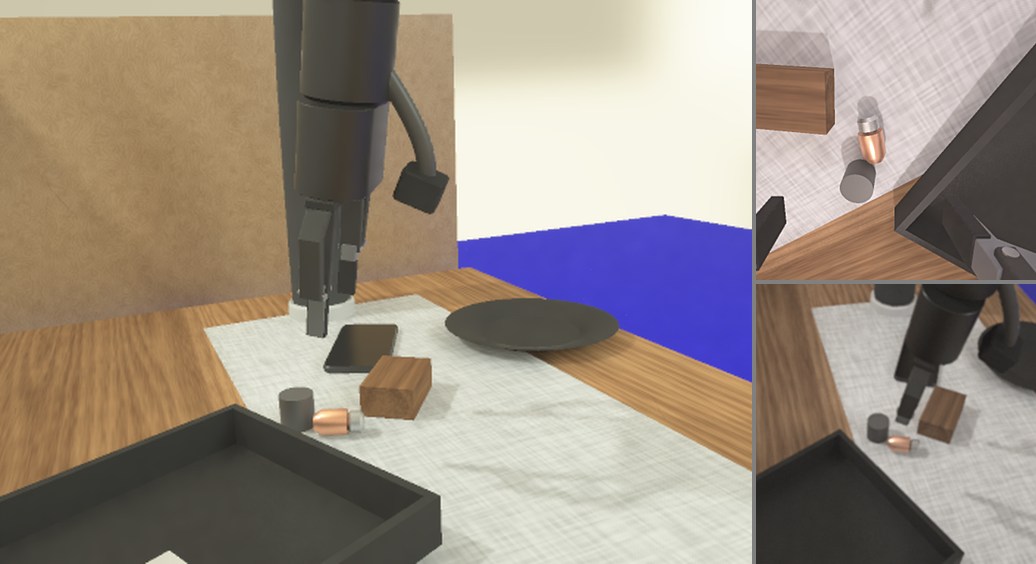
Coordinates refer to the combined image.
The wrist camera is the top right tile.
In the wrist camera, up or down from the end effector centerline, how far is the plug @ (871, 138)?
Answer: The gripper's vertical error to the plug @ (871, 138), expressed in its own frame, is 0.7 inches up.
Estimate the camera's range to the plug @ (871, 138).
Answer: From the lens, the plug @ (871, 138) is about 7.5 inches away.
what's the side-to-side gap from the fingers to the plug @ (871, 138)
Answer: To line the gripper up with the plug @ (871, 138), it needs to move 0.2 inches right.
